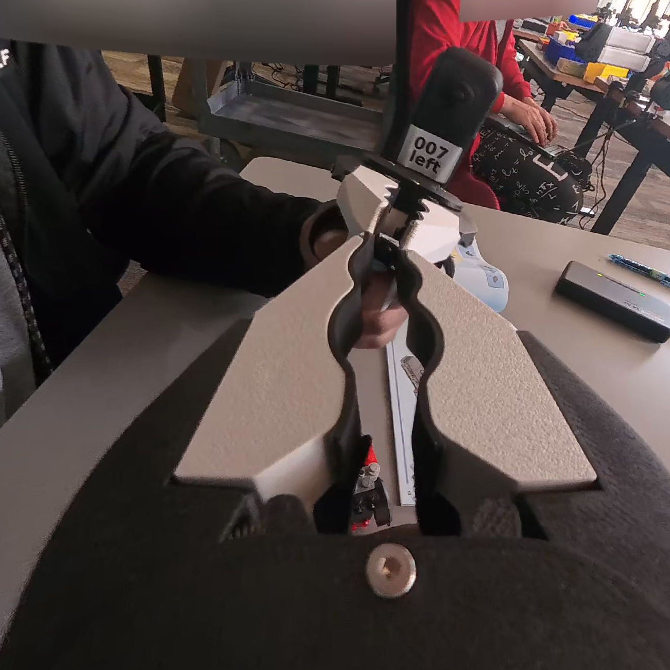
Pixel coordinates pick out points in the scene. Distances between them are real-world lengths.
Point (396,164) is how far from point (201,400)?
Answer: 24.6 cm
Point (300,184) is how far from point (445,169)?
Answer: 33.2 cm
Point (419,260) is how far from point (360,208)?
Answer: 6.2 cm
